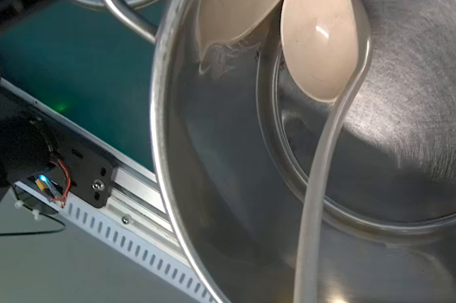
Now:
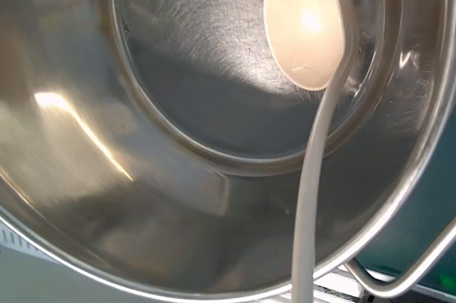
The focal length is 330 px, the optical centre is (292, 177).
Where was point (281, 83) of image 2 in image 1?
[418, 162]
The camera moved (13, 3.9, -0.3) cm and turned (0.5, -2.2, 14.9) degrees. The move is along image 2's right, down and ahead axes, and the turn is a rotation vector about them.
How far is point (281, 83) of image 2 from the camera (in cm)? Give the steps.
Match in image 1: (418, 162)
Lens distortion: small, but non-square pixels can throw off triangulation
Depth by eye ≈ 30.0 cm
